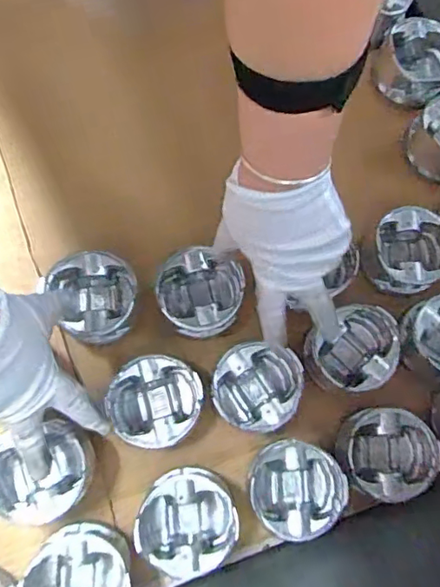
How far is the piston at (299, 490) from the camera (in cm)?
49.6
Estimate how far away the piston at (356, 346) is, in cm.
54.0
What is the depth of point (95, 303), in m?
0.505
